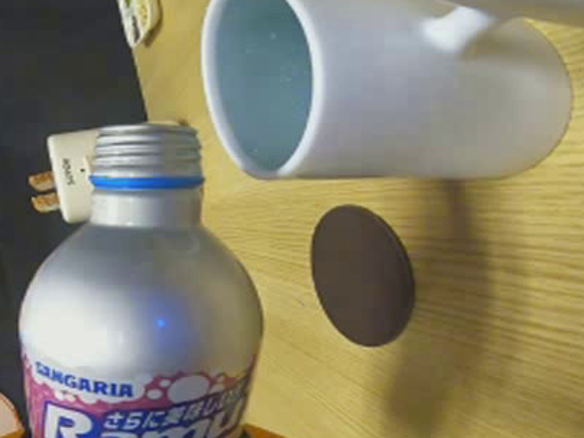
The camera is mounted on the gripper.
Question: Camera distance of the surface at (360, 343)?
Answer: ~29.9 cm

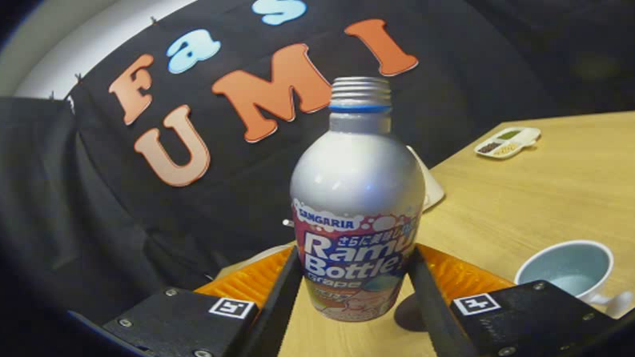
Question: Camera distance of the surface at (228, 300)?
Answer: ~8.4 cm

